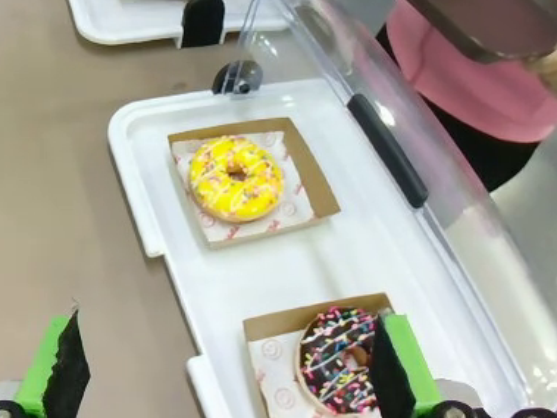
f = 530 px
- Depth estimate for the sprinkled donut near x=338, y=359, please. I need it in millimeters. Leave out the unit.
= 428
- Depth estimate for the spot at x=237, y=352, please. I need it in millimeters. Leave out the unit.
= 443
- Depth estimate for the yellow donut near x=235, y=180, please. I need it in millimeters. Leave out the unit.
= 512
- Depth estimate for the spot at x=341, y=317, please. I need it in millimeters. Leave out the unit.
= 448
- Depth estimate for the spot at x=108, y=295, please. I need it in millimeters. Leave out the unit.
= 448
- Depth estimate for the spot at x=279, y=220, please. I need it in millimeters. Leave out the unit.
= 517
